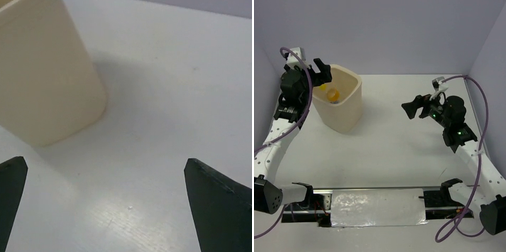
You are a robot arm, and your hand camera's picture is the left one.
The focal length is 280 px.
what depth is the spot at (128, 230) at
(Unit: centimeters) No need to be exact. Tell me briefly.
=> The depth of the spot at (128, 230) is 40 centimeters.
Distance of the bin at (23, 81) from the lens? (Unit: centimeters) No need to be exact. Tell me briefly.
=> The bin at (23, 81) lies at roughly 37 centimeters from the camera.
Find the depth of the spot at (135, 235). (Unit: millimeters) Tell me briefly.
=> The estimated depth of the spot at (135, 235) from the camera is 392 millimeters.
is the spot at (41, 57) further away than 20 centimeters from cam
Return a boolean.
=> True
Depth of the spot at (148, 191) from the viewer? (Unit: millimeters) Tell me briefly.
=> In camera coordinates, the spot at (148, 191) has a depth of 419 millimeters.
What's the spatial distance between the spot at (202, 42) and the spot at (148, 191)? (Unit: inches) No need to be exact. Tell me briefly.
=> Taking depth into account, the spot at (202, 42) and the spot at (148, 191) are 12 inches apart.
